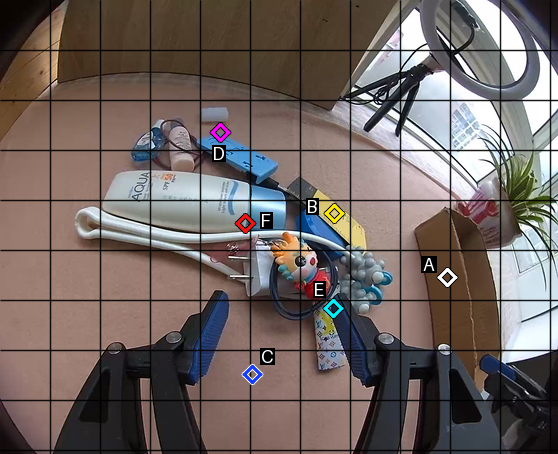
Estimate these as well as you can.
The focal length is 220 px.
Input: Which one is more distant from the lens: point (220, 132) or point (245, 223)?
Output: Point (220, 132)
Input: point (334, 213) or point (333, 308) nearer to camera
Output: Point (333, 308)
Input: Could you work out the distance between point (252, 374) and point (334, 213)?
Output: ~15.8 centimeters
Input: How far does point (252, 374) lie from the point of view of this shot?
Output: ~12.8 centimeters
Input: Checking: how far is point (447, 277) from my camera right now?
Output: ~19.9 centimeters
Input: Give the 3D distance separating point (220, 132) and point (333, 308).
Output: ~20.3 centimeters
